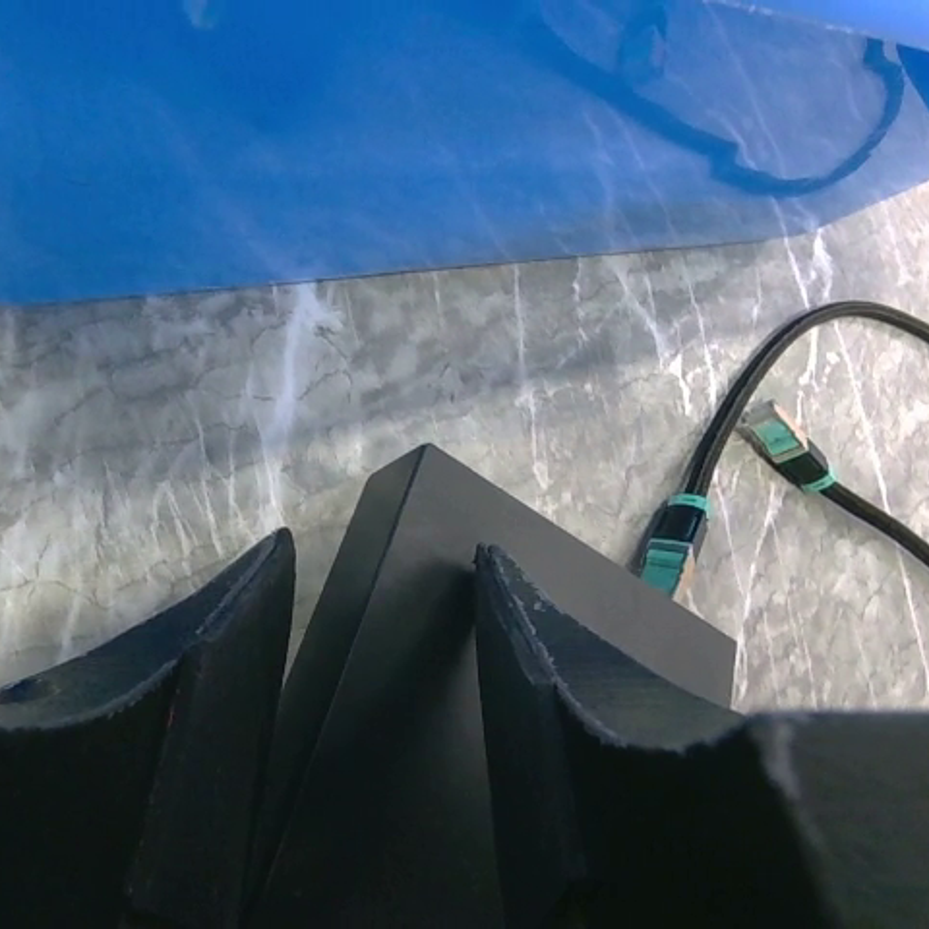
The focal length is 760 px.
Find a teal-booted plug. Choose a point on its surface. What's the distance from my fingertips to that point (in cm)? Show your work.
Where the fingertips would meet: at (383, 559), depth ~ 14.9 cm
Teal-booted plug: at (676, 537), depth ~ 21.2 cm
Ahead = object depth - fingertip depth = 21.2 - 14.9 = 6.3 cm
Right of the fingertips ~ 8.0 cm
Down from the fingertips ~ 0.1 cm
Total distance = sqrt(ahead**2 + right**2 + down**2) = sqrt(6.3**2 + 8.0**2 + 0.1**2) = 10.2 cm
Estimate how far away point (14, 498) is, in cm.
13.5
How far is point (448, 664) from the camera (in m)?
0.143
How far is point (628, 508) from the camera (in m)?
0.220
